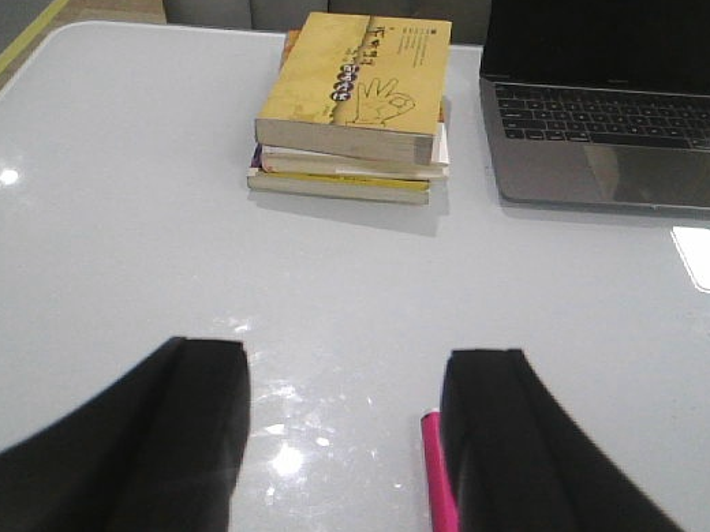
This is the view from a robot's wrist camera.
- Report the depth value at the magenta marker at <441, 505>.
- Approx. 362 millimetres.
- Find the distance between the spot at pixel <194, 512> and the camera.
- Approx. 79 millimetres.
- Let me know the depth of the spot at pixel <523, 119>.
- Approx. 651 millimetres.
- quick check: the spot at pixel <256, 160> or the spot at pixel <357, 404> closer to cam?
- The spot at pixel <357, 404>.
